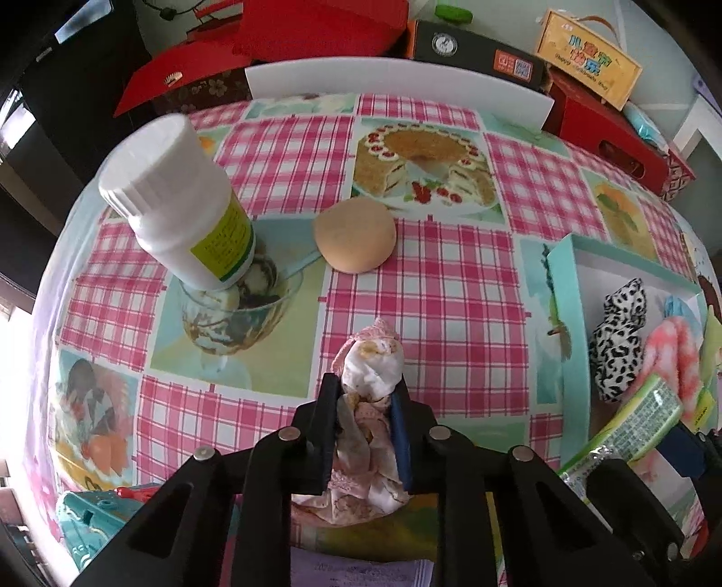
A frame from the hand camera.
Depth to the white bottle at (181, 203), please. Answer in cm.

9.2

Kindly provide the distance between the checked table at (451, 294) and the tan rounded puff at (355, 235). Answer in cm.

6.6

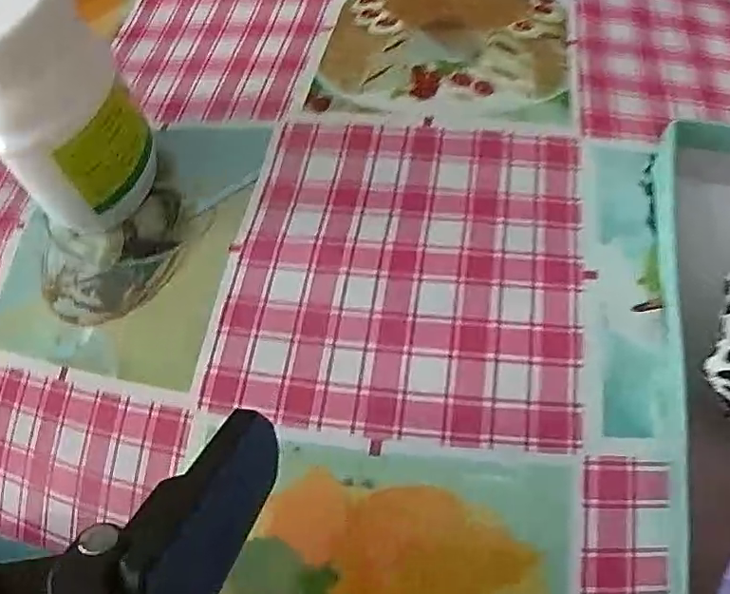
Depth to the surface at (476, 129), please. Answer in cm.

22.2

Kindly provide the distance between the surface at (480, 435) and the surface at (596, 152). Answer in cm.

11.9

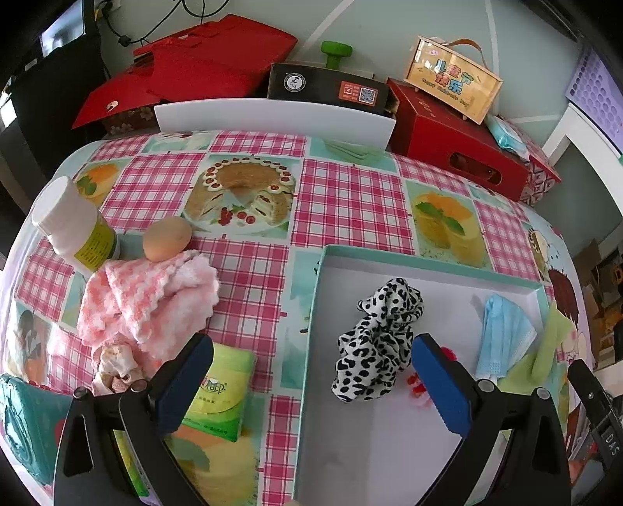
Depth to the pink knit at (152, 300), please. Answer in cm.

14.5

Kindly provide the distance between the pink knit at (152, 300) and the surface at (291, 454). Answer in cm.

14.9

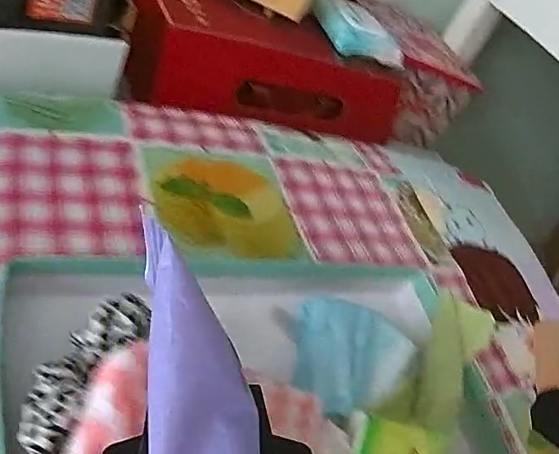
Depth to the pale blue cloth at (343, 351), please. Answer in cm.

28.8

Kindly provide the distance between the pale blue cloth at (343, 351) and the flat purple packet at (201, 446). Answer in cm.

21.5

